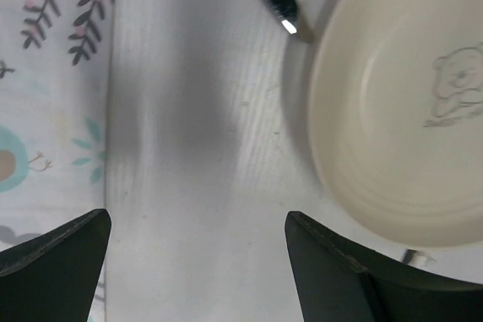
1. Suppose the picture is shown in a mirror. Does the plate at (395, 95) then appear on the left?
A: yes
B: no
A
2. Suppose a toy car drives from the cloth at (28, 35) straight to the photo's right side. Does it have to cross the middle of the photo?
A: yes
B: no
A
